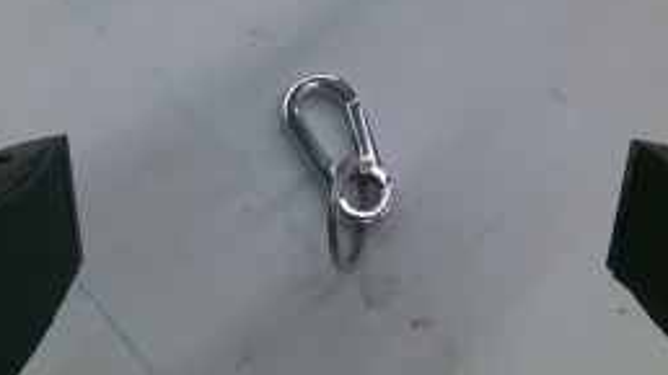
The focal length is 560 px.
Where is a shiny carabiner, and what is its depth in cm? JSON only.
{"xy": [361, 169], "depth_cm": 16.7}
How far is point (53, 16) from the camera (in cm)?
18.4
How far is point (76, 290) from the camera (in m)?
0.153
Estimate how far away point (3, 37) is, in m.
0.181
